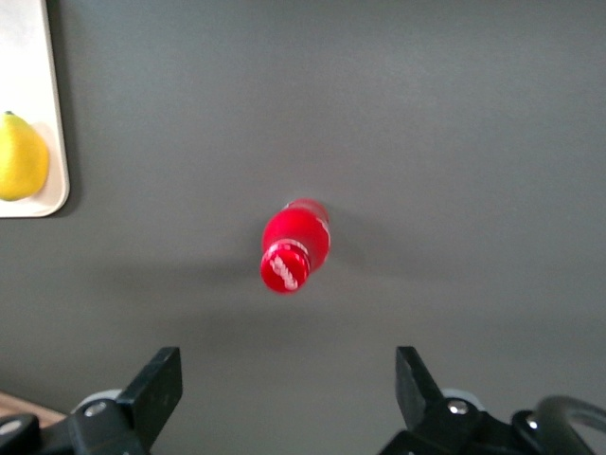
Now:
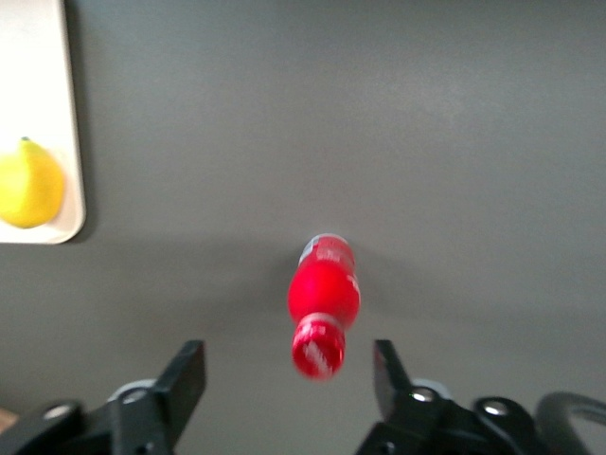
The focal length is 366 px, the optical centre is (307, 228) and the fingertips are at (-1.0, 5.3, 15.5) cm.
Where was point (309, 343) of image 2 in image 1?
[275, 258]
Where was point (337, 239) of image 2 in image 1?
[312, 200]
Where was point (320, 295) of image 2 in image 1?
[290, 227]
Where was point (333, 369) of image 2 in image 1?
[298, 284]
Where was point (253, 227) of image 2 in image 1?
[231, 193]
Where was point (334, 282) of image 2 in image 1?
[304, 221]
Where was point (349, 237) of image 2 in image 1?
[325, 200]
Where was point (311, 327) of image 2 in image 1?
[278, 246]
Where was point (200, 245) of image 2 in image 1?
[181, 213]
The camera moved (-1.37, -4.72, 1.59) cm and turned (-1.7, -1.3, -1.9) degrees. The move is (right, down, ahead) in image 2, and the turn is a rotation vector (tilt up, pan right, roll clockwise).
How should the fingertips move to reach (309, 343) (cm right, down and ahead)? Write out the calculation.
Match in image 1: (275, 258)
Lens distortion: small
With the camera's turn undone = (275, 258) rotated by (1.7, 1.3, 1.9) degrees = (283, 246)
Parallax in y = 246 - 343 = -97 px
Pixels from centre = 246 - 228 = 18 px
Depth = (focal length * move down - pixels from centre * move ahead) / parallax = (366 * (-4.72) - 18 * 1.59) / (-97) = (-1727.52 - 28.62) / (-97) = -1756.14 / (-97) = 18.1 cm
Right of the camera = (x - centre x) * depth / focal length = (309 - 307) * 18.1 / 366 = 0.1 cm
Down from the camera = (y - centre y) * depth / focal length = (343 - 228) * 18.1 / 366 = 5.7 cm
Offset = (right, down, depth) - fingertips = (0.1, 5.7, 18.1) - (-1.0, 5.3, 15.5) = (1.1, 0.4, 2.6) cm
If I closed now, would that point be between the fingertips? no
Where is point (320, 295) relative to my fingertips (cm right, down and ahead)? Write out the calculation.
Match in image 1: (290, 227)
Lens distortion: small
With the camera's turn undone = (290, 227) rotated by (1.7, 1.3, 1.9) degrees = (299, 216)
Parallax in y = 216 - 295 = -79 px
Pixels from centre = 216 - 228 = -12 px
Depth = (focal length * move down - pixels from centre * move ahead) / parallax = (366 * (-4.72) - (-12) * 1.59) / (-79) = (-1727.52 - (-19.08)) / (-79) = -1708.44 / (-79) = 21.6 cm
Right of the camera = (x - centre x) * depth / focal length = (320 - 307) * 21.6 / 366 = 0.8 cm
Down from the camera = (y - centre y) * depth / focal length = (295 - 228) * 21.6 / 366 = 4.0 cm
Offset = (right, down, depth) - fingertips = (0.8, 4.0, 21.6) - (-1.0, 5.3, 15.5) = (1.8, -1.3, 6.1) cm
If I closed now, would that point be between the fingertips? no
